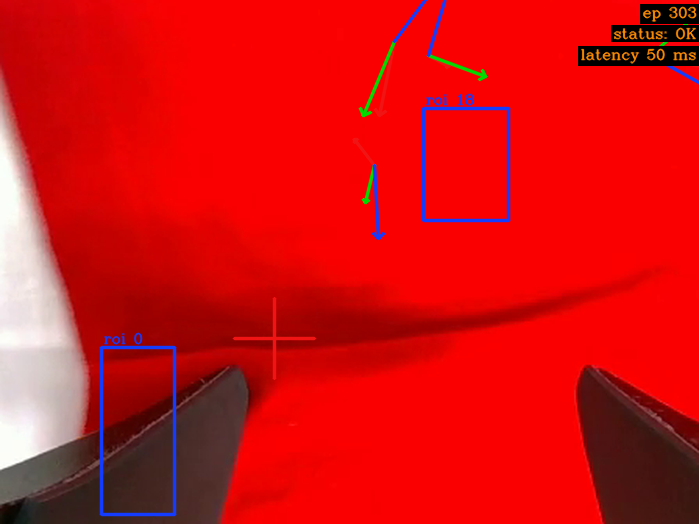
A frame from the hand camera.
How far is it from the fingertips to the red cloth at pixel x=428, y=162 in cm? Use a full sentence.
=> The Euclidean distance from the gripper fingertips to the red cloth at pixel x=428, y=162 is 7.4 centimeters.
